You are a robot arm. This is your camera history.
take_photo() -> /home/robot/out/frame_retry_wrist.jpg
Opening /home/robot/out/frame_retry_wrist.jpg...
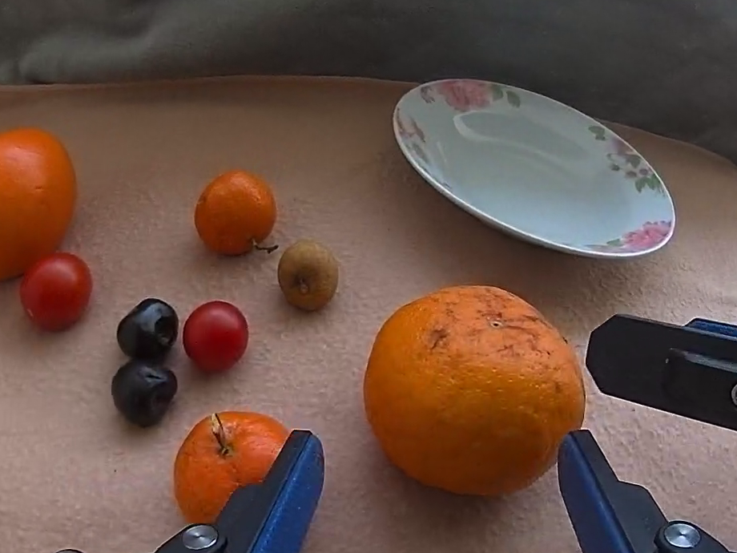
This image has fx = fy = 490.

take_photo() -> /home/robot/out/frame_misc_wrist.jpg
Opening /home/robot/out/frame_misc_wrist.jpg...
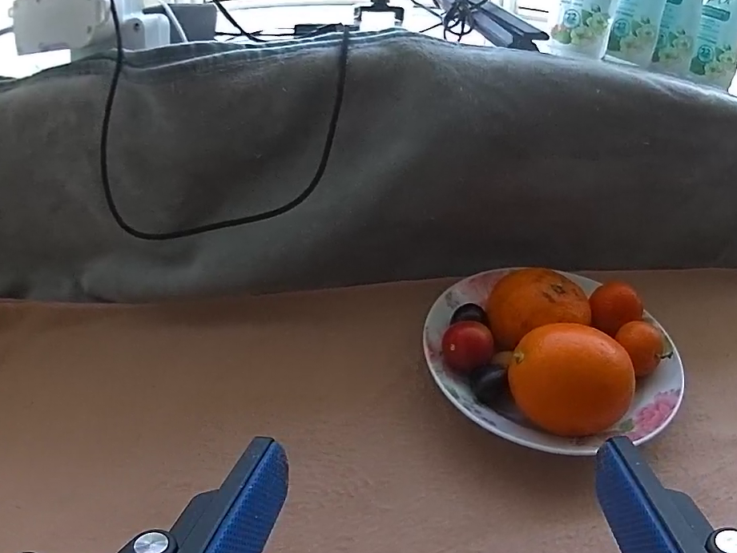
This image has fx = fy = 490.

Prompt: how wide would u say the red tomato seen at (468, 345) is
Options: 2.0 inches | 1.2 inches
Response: 1.2 inches

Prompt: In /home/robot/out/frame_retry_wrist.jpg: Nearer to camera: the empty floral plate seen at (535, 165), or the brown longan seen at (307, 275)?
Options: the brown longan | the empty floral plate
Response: the brown longan

